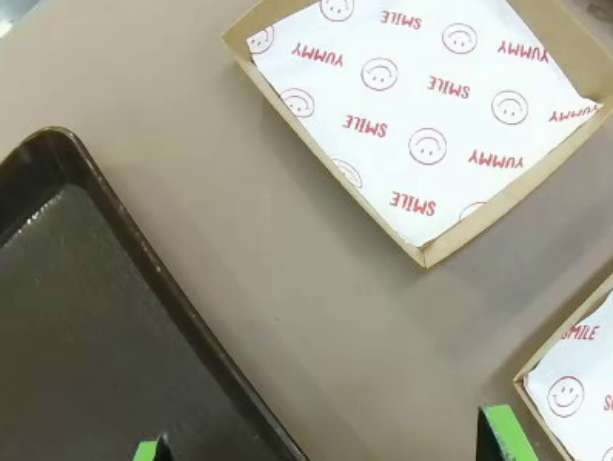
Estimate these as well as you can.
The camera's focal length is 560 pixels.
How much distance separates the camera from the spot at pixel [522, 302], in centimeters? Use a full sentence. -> The spot at pixel [522, 302] sits 23.3 cm from the camera.
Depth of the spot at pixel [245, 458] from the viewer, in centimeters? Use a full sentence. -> The spot at pixel [245, 458] has a depth from the camera of 23.3 cm.
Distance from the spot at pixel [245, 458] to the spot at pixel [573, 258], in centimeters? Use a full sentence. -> The distance separating the spot at pixel [573, 258] and the spot at pixel [245, 458] is roughly 17.3 cm.
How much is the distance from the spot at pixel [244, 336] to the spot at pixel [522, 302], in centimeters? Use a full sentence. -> Between the spot at pixel [244, 336] and the spot at pixel [522, 302], the distance is 12.6 cm.
